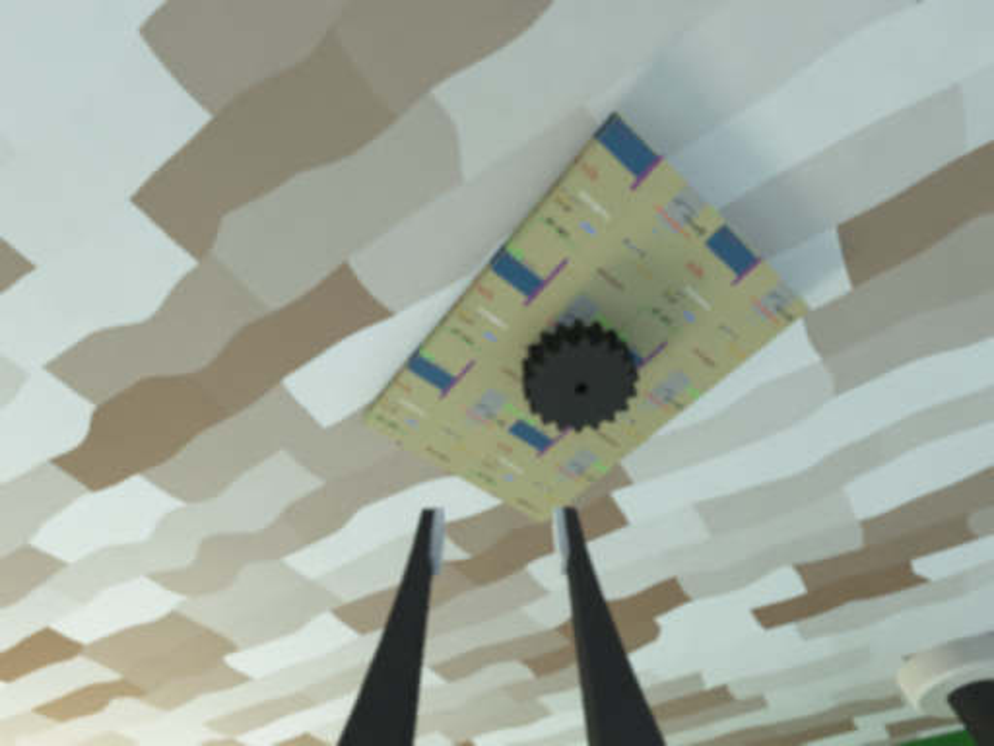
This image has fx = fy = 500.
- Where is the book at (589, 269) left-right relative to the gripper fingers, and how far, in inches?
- 1.4 in right
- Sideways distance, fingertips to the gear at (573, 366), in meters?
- 0.031 m right
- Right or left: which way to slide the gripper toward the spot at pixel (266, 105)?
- Left
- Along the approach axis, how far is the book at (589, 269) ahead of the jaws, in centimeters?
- 9.7 cm
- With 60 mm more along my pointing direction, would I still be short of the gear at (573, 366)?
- Yes
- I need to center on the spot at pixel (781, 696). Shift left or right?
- Right
